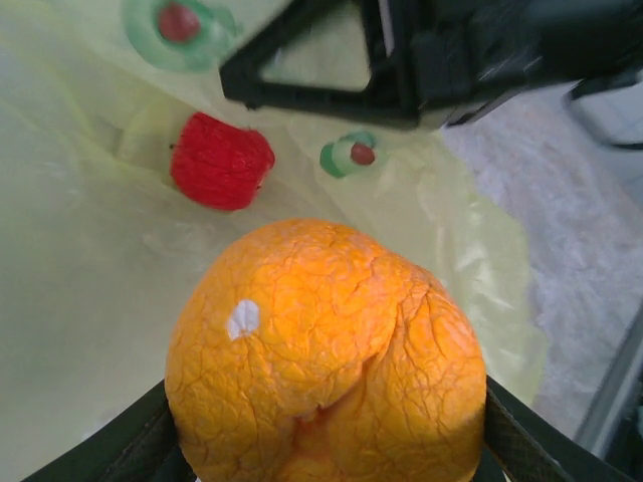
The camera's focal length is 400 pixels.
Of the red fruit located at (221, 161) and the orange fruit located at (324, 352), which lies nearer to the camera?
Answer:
the orange fruit
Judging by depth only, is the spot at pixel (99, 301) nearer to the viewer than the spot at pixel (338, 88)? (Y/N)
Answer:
N
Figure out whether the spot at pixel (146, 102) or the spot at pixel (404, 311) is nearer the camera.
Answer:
the spot at pixel (404, 311)
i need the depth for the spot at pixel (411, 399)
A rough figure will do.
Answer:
approx. 66 mm
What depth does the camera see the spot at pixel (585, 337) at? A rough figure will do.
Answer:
approx. 368 mm
